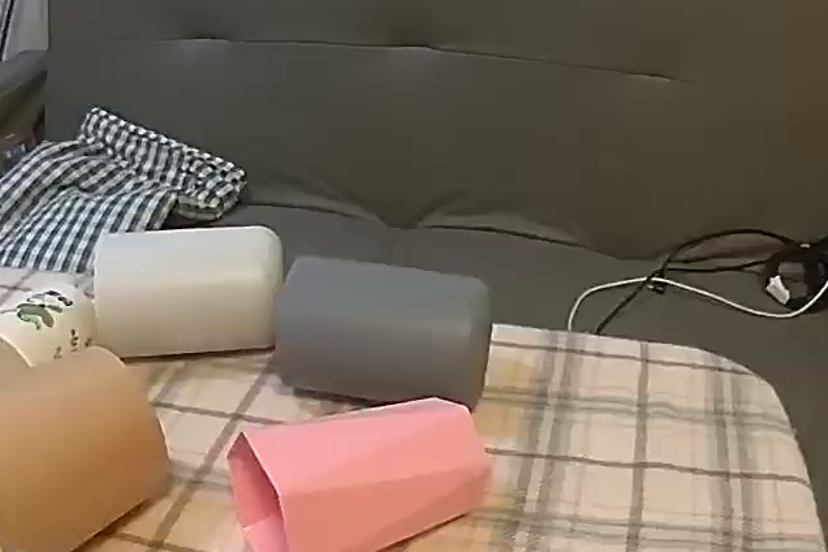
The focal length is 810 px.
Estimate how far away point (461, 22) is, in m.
0.926
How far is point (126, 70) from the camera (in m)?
1.043
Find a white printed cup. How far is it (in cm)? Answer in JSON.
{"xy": [16, 335], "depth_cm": 34.9}
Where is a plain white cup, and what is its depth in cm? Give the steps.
Pixel: (188, 274)
Edges: (184, 229), (192, 355)
Size in the image = √((192 − 184)² + (355 − 229)²) = 126 px
Real size ≈ 6.9 cm
Distance from the camera = focal length × real size ÷ size in the image = 810 × 6.9 ÷ 126 = 44.4 cm
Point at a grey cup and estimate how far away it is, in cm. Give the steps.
Pixel: (383, 328)
Edges: (276, 322), (489, 347)
Size in the image = √((489 − 276)² + (347 − 322)²) = 214 px
Real size ≈ 10.3 cm
Distance from the camera = focal length × real size ÷ size in the image = 810 × 10.3 ÷ 214 = 39.0 cm
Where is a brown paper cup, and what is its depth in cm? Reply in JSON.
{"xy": [42, 456], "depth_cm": 27.9}
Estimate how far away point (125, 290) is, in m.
0.404
